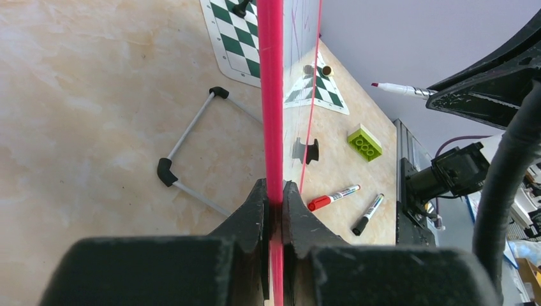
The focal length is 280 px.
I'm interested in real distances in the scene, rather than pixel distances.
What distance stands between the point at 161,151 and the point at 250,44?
289mm

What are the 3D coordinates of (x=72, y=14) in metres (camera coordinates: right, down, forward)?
(-0.193, -0.132, 0.259)

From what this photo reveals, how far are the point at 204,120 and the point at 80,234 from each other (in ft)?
0.534

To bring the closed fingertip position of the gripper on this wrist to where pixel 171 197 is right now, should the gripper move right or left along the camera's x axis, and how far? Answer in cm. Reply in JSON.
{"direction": "left", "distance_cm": 8.8}

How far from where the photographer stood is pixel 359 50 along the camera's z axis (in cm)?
78.3

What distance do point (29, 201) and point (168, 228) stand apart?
90 mm

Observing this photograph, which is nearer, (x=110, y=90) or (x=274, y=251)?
(x=274, y=251)

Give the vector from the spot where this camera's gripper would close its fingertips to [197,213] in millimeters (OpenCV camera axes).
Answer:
(-68, 34, 93)

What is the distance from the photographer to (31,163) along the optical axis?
180 millimetres

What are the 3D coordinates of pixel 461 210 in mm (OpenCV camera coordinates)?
(543, 166, 794)

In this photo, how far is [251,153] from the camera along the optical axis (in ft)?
1.078

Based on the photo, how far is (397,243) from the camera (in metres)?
0.454

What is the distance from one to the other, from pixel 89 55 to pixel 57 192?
136 mm

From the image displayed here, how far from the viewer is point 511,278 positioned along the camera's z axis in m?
0.795

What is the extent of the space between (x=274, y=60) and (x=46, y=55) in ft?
0.807

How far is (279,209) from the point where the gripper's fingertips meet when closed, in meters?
0.040

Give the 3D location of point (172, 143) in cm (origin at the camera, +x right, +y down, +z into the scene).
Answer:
(-9.8, -0.9, 26.2)

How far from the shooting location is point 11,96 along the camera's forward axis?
7.54 inches

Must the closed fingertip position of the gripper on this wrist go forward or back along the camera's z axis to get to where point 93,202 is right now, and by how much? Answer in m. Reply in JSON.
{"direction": "forward", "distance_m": 0.043}

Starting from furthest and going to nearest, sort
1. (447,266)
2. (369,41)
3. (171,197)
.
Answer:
(369,41)
(171,197)
(447,266)

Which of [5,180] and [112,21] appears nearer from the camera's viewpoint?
[5,180]

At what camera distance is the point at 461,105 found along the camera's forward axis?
0.907 feet

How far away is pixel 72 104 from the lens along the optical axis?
217 millimetres

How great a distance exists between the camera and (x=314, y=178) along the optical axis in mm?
393

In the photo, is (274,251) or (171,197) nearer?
(274,251)

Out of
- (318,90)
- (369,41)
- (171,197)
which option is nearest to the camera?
(171,197)

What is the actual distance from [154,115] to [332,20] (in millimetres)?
662
